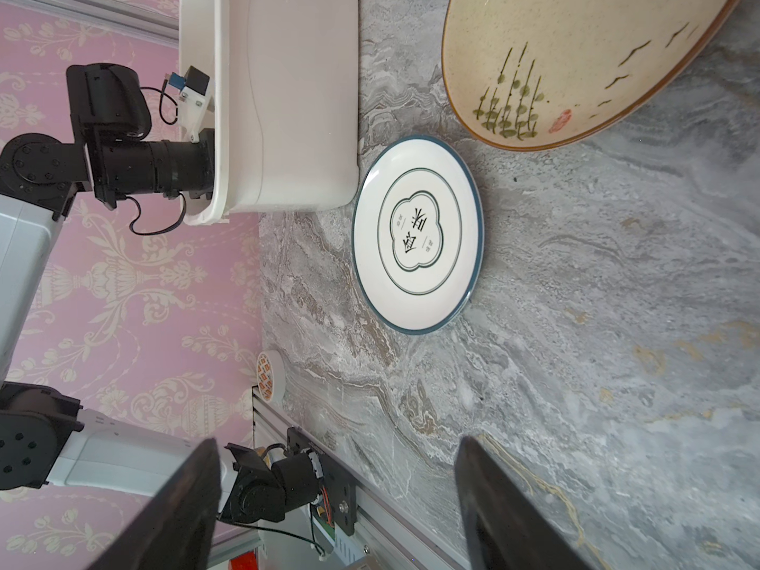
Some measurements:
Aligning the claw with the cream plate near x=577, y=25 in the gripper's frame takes 15.7 centimeters right and 11.0 centimeters up.
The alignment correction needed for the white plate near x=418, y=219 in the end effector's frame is 8.3 centimeters right and 3.9 centimeters down.
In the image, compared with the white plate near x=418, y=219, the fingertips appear lower.
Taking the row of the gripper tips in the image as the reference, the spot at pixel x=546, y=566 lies below it.
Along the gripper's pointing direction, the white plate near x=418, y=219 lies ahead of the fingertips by 27.1 centimeters.
